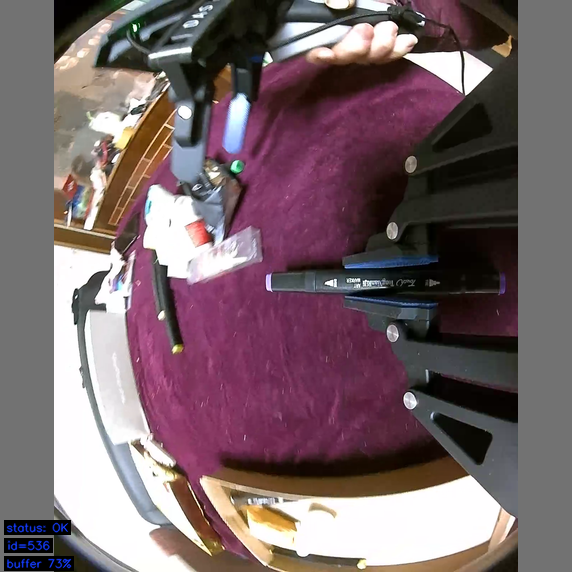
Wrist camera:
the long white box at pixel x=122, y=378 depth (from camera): 324 millimetres
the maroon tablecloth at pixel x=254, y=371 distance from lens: 186 millimetres
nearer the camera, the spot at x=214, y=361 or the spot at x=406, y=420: The spot at x=406, y=420
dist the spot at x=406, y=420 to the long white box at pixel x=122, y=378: 503 millimetres
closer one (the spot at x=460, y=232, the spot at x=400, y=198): The spot at x=460, y=232
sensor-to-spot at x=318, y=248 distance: 166 millimetres
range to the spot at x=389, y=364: 128 millimetres
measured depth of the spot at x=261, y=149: 215 millimetres
